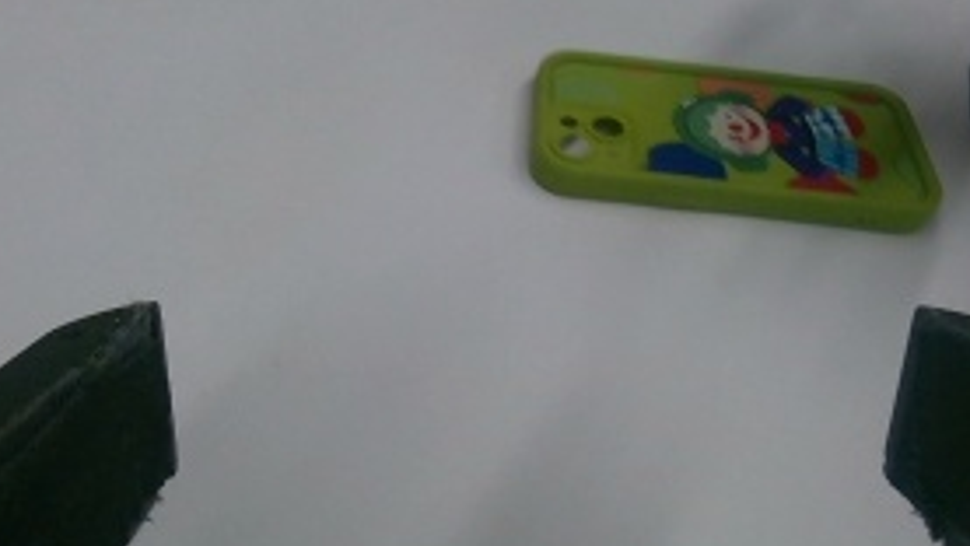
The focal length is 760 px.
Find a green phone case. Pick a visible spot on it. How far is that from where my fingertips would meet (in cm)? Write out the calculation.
Where the fingertips would meet: at (527, 334), depth ~ 11.4 cm
Green phone case: at (660, 134), depth ~ 28.9 cm
Forward = object depth - fingertip depth = 28.9 - 11.4 = 17.5 cm
Right of the fingertips ~ 6.6 cm
Down from the fingertips ~ -6.4 cm
Distance = sqrt(forward**2 + right**2 + down**2) = sqrt(17.5**2 + 6.6**2 + (-6.4)**2) = 19.8 cm
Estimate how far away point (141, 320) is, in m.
0.082
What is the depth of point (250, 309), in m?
0.240
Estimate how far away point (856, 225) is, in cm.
27.8
